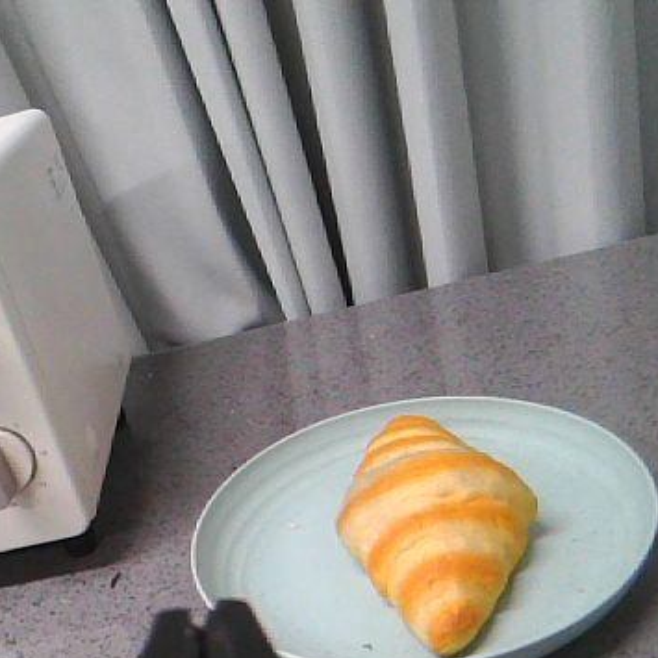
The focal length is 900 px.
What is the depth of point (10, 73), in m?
0.647
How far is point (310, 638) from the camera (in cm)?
37.4
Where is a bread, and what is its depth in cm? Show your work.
Position in the image: (434, 519)
Edge pixels: (351, 484), (507, 581)
Apparent size = √((507 - 351)² + (581 - 484)²) = 184 px
Real size ≈ 7.7 cm
Depth = focal length · real size / apparent size = 900 · 7.7 / 184 = 37.7 cm
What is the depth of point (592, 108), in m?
0.620
